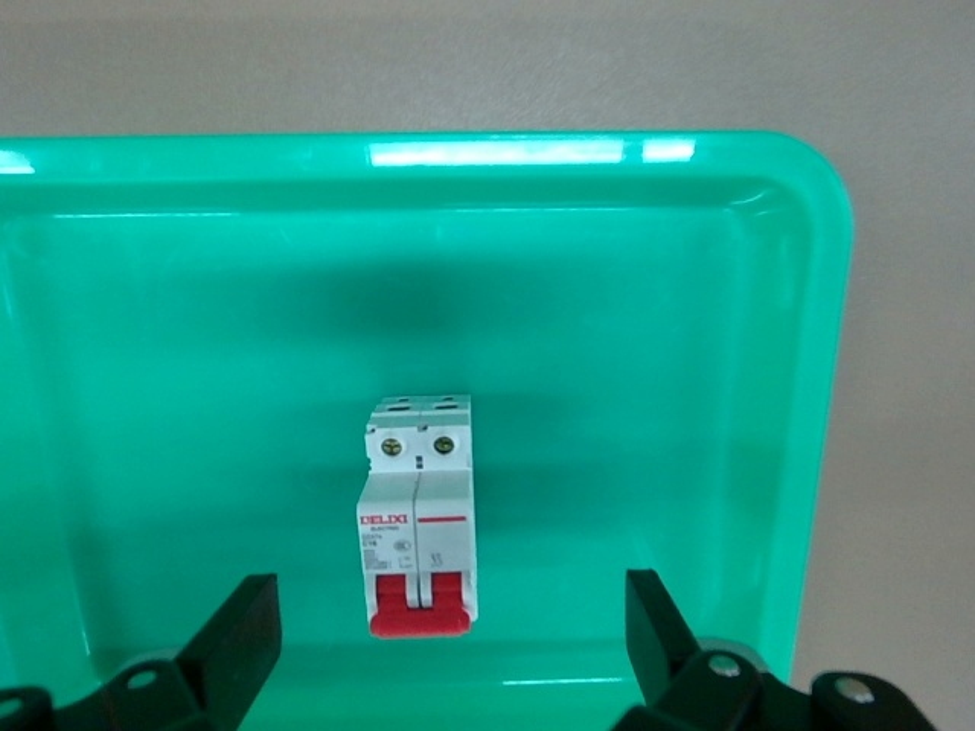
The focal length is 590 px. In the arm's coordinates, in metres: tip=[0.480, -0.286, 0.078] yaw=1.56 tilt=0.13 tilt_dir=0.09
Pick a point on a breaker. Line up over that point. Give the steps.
Breaker: pixel (421, 501)
Going straight down, the gripper lands at: (455, 541)
Gap right in the picture ≈ -0.011 m
Gap up in the picture ≈ 0.013 m
Picture right, in the arm's axes = (cos(yaw), sin(yaw)) = (cos(1.56), sin(1.56)) = (0.011, 1.000)
Picture up, in the arm's axes = (-sin(yaw), cos(yaw)) = (-1.000, 0.011)
Move = gap right * picture right + gap up * picture up = -0.011 * (0.011, 1.000) + 0.013 * (-1.000, 0.011) = (-0.013, -0.011) m
Goal = tip + move = (0.480, -0.286) + (-0.013, -0.011) = (0.467, -0.297) m
Distance to move = sqrt((-0.013)^2 + (-0.011)^2) = 0.017 m
Lined up to begin with (within 0.02 m)? 0.017 < 0.02, so yes
